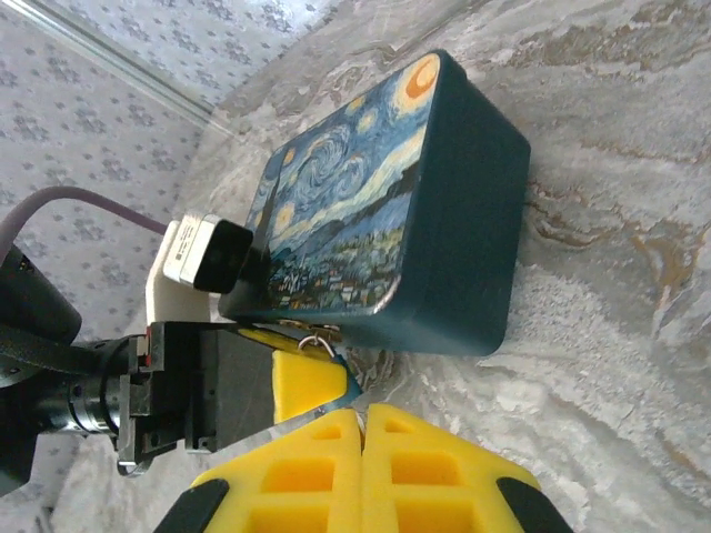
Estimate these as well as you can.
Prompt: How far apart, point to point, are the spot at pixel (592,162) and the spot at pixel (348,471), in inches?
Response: 8.3in

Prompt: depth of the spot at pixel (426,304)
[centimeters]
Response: 16.8cm

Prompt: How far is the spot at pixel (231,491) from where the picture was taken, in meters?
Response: 0.061m

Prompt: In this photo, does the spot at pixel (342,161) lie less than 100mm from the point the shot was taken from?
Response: No

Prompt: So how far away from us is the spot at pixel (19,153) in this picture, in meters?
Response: 0.667m

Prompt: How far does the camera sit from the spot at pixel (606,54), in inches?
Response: 9.3in

